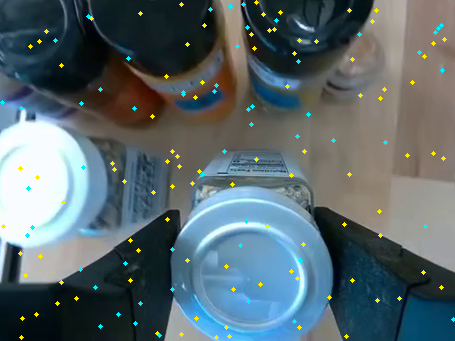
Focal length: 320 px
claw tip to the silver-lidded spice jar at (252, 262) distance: 1.1 inches
